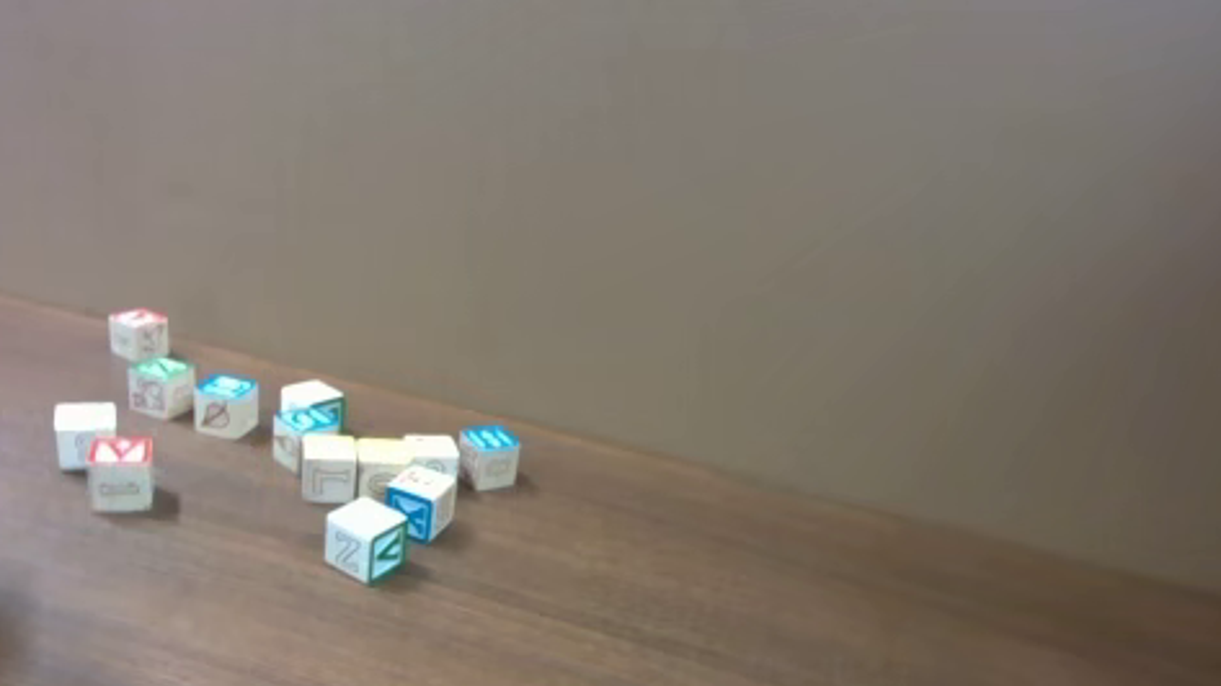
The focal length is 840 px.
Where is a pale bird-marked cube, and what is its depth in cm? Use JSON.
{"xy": [365, 537], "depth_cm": 42.0}
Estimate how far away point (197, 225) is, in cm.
64.9
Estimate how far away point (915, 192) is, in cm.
54.0
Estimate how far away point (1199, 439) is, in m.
0.56
